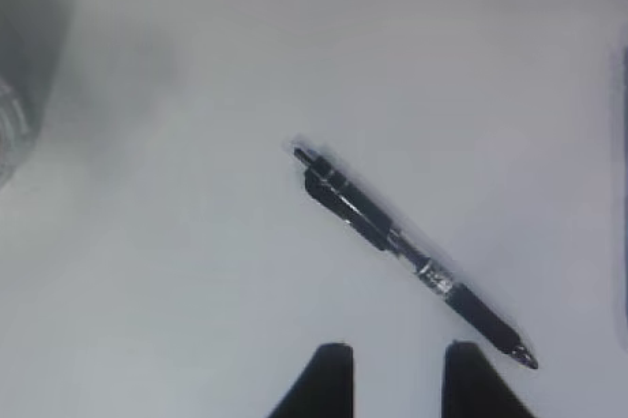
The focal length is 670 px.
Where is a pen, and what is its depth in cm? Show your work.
Pixel: (327, 184)
Opposite edges: (294, 155), (533, 368)
Size in pixels = sqrt((533 - 294)**2 + (368 - 155)**2) = 320 px
True size ~ 14.6 cm
Distance from the camera = focal length * true size / size in pixels = 670 * 14.6 / 320 = 30.6 cm
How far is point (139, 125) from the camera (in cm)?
28.0
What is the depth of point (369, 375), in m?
0.311
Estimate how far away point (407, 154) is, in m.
0.291
